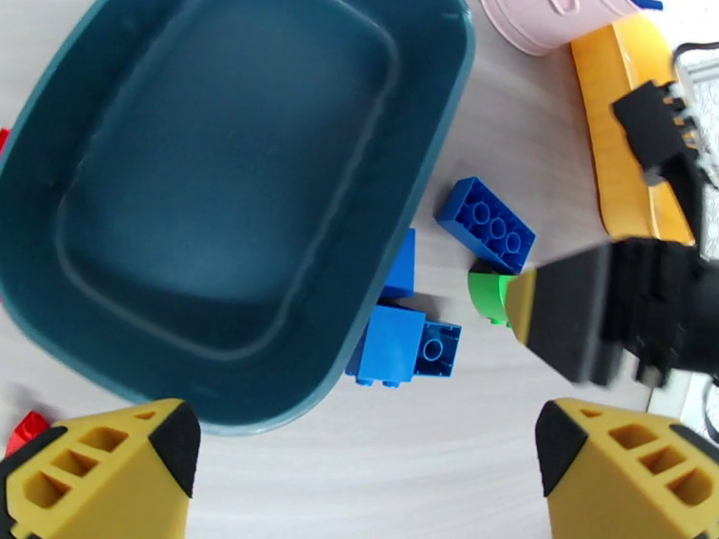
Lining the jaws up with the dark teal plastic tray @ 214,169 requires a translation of 73mm to the left and 28mm up.
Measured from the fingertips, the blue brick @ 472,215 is 167mm away.
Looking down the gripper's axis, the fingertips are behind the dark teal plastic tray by 132mm.
